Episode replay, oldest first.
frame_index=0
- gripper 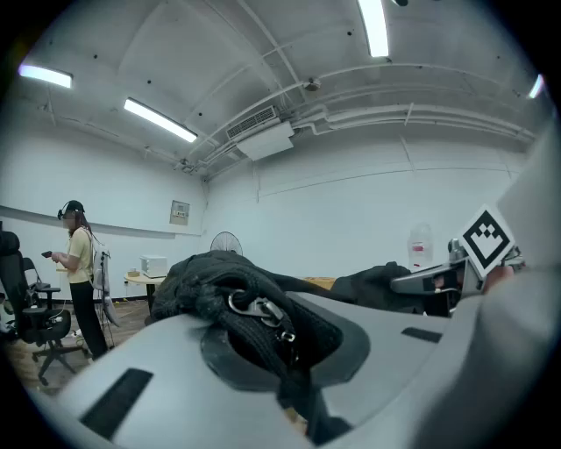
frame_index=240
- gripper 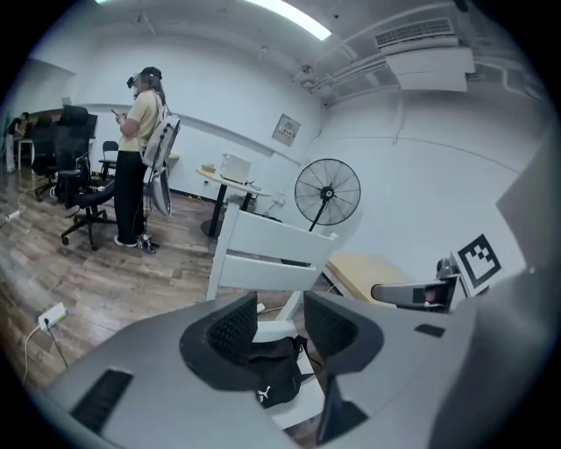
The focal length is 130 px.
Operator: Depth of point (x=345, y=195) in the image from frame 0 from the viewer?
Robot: The camera is 1.80 m from point (x=345, y=195) in the image from frame 0.
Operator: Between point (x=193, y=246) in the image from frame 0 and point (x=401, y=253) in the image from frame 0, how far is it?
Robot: Approximately 4.20 m.
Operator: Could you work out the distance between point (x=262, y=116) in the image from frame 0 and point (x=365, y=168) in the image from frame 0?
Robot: Somewhere around 1.69 m.
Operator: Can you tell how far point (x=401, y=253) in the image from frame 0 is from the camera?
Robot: Approximately 1.38 m.
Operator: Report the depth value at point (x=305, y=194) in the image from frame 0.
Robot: It's 2.10 m away.
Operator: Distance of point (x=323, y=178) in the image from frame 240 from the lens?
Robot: 1.49 m.
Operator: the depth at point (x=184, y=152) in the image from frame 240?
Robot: Estimated at 2.07 m.
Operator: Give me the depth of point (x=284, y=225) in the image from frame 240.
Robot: Its depth is about 0.35 m.
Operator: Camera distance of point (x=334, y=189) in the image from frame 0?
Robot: It's 1.89 m away.
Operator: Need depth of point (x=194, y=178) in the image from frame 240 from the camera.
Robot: Depth: 2.37 m.
